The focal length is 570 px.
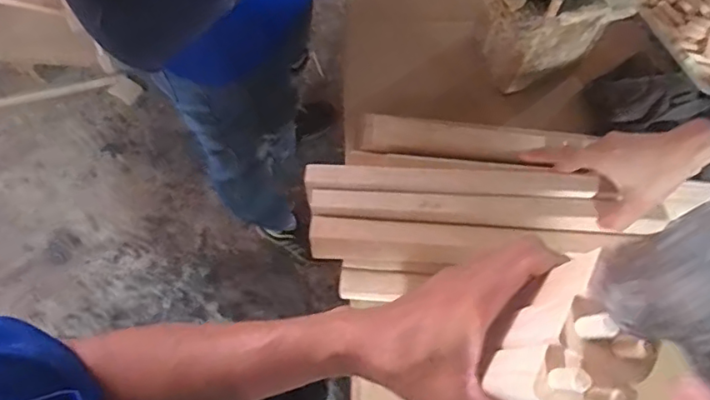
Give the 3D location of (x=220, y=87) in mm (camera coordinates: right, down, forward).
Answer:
(-170, -142, 722)

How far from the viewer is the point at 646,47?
0.754 metres

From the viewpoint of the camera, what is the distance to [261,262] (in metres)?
1.479

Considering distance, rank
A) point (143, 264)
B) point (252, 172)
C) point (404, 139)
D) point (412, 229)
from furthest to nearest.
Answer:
point (143, 264)
point (252, 172)
point (404, 139)
point (412, 229)

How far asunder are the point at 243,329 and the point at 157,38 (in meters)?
0.216

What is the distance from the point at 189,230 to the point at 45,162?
0.425 meters

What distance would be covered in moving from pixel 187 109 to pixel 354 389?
441 millimetres

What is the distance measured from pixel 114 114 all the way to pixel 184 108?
36.32 inches

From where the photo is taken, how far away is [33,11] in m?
1.256

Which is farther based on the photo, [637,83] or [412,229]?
[637,83]

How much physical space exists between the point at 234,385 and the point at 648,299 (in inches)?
10.85

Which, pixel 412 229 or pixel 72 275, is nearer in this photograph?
pixel 412 229

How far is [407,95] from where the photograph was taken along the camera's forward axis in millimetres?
757

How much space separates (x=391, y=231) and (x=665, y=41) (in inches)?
18.33

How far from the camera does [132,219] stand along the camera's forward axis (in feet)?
5.058

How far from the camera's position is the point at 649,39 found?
2.472ft

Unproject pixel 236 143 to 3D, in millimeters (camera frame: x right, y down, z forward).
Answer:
(-181, -86, 869)

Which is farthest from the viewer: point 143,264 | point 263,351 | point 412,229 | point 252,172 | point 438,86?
point 143,264

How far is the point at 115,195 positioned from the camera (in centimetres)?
152.2

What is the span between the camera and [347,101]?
74.5cm

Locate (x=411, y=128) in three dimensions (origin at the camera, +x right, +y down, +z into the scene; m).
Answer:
(0.066, -0.084, 0.670)

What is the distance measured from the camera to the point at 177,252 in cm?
154.3

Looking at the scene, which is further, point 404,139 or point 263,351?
point 404,139
